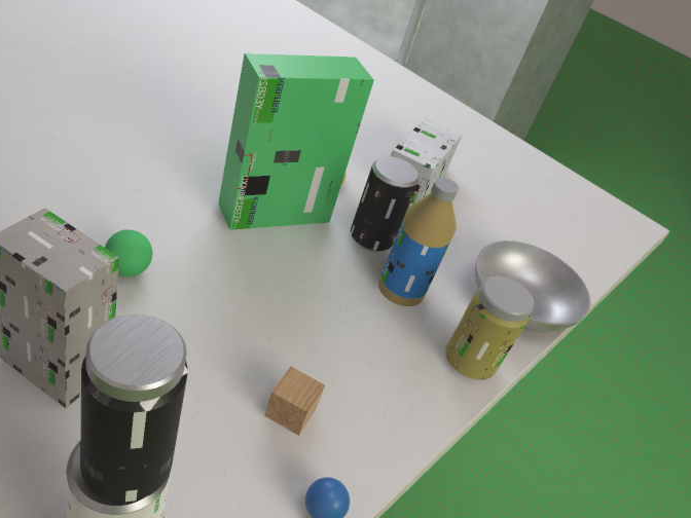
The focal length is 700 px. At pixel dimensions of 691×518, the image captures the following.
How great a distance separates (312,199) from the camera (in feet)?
3.186

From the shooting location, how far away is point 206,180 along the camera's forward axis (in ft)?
3.339

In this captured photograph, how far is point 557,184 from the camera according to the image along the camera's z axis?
1268 millimetres

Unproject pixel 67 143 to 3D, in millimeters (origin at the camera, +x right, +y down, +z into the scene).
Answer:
(-405, -168, 999)

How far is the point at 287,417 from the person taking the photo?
0.727 m

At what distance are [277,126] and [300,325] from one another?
0.246 m

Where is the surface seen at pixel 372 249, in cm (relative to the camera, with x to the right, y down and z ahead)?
(3.8, -1.4, 98.8)

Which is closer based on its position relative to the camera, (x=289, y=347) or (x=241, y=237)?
(x=289, y=347)

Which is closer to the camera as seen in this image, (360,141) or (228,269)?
(228,269)

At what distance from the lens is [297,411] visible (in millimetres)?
715

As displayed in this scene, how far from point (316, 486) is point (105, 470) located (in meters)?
0.252

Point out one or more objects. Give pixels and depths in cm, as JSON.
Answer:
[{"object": "cube", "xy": [294, 400], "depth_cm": 71.5}, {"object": "bottle", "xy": [420, 246], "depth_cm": 86.1}, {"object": "ball", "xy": [327, 498], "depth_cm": 64.5}, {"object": "box", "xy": [428, 153], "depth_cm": 108.9}]

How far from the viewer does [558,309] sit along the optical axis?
3.236 ft

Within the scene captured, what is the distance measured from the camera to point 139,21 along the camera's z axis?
133.4cm

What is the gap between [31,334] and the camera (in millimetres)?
646

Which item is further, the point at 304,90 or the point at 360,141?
the point at 360,141

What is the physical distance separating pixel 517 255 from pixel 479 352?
247 millimetres

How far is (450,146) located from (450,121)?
23.7 centimetres
